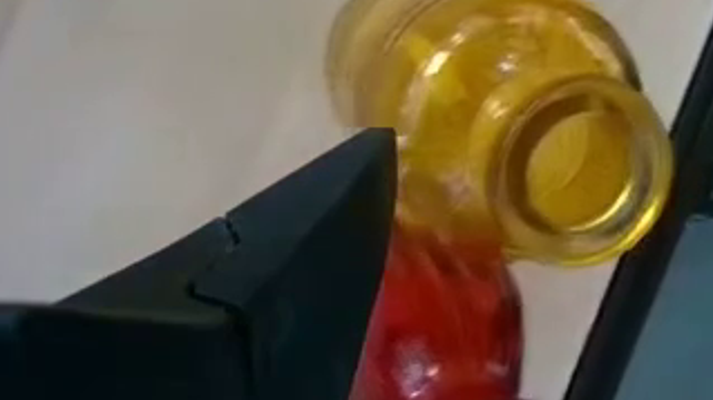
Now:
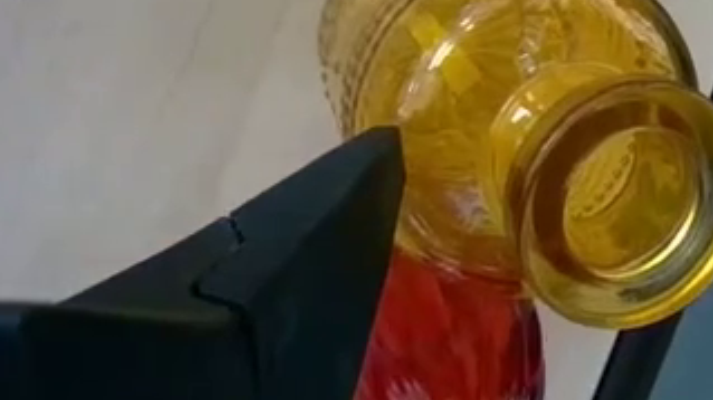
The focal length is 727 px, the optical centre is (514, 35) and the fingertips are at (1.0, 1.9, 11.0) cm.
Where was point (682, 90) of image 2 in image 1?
[624, 89]
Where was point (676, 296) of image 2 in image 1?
[622, 242]
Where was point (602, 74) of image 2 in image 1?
[559, 76]
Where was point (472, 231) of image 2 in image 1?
[461, 206]
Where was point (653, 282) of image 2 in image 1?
[603, 231]
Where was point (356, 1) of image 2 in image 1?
[365, 21]
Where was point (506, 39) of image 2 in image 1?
[489, 51]
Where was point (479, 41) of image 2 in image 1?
[466, 53]
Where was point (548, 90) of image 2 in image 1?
[518, 89]
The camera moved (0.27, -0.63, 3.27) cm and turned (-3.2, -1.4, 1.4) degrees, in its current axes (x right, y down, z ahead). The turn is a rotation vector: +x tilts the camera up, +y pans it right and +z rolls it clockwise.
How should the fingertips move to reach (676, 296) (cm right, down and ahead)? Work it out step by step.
Match in image 1: (622, 242)
Lens distortion: small
Corrected for the turn = (622, 242) rotated by (3.2, 1.4, -1.4) degrees = (643, 197)
Disparity in y = 197 - 296 = -99 px
Pixels from centre = 197 - 35 = 162 px
Depth = (focal length × move down - pixels from centre × move ahead) / disparity = (727 × (-0.63) - 162 × 3.27) / (-99) = (-458.01 - 529.74) / (-99) = -987.75 / (-99) = 10.0 cm
Right of the camera = (x - centre x) × depth / focal length = (676 - 514) × 10.0 / 727 = 2.2 cm
Down from the camera = (y - centre y) × depth / focal length = (296 - 35) × 10.0 / 727 = 3.6 cm
Offset = (right, down, depth) - fingertips = (2.2, 3.6, 10.0) - (1.0, 1.9, 11.0) = (1.2, 1.7, -1.0) cm
Would closing now pinch that exact spot? maybe
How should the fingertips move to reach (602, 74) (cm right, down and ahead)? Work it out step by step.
Match in image 1: (559, 76)
Lens distortion: small
Corrected for the turn = (559, 76) rotated by (3.2, 1.4, -1.4) degrees = (577, 34)
Disparity in y = 34 - 74 = -40 px
Pixels from centre = 34 - 35 = -1 px
Depth = (focal length × move down - pixels from centre × move ahead) / disparity = (727 × (-0.63) - (-1) × 3.27) / (-40) = (-458.01 - (-3.27)) / (-40) = -454.74 / (-40) = 11.4 cm
Right of the camera = (x - centre x) × depth / focal length = (602 - 514) × 11.4 / 727 = 1.4 cm
Down from the camera = (y - centre y) × depth / focal length = (74 - 35) × 11.4 / 727 = 0.6 cm
Offset = (right, down, depth) - fingertips = (1.4, 0.6, 11.4) - (1.0, 1.9, 11.0) = (0.4, -1.3, 0.4) cm
Would closing now pinch that exact spot? maybe
